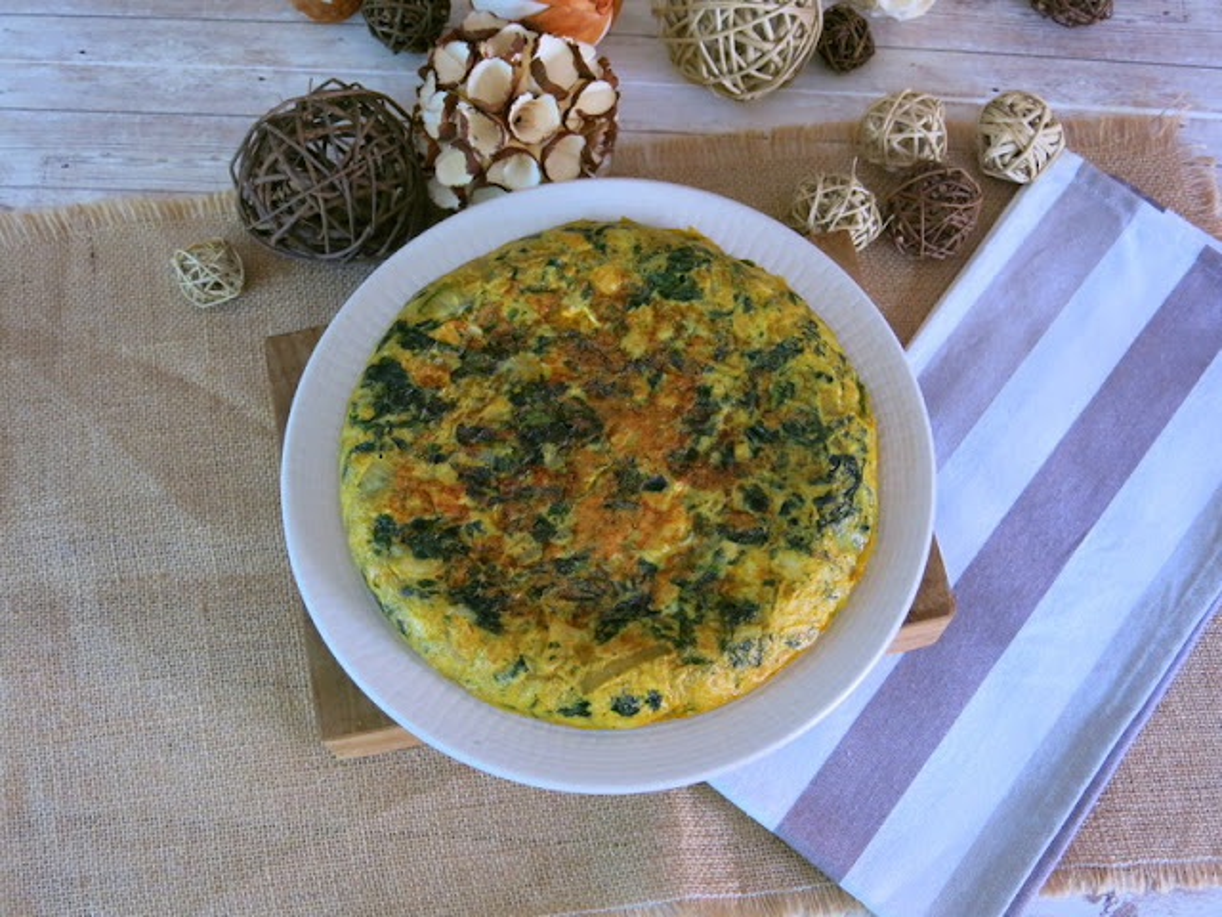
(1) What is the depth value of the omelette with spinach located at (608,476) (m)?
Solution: 0.627 metres
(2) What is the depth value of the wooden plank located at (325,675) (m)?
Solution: 0.687 metres
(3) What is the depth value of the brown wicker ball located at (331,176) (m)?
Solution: 0.689 metres
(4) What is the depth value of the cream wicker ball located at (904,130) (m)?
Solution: 0.760 metres
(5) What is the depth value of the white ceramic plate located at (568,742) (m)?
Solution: 0.626 metres
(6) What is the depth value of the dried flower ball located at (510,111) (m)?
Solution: 0.709 metres
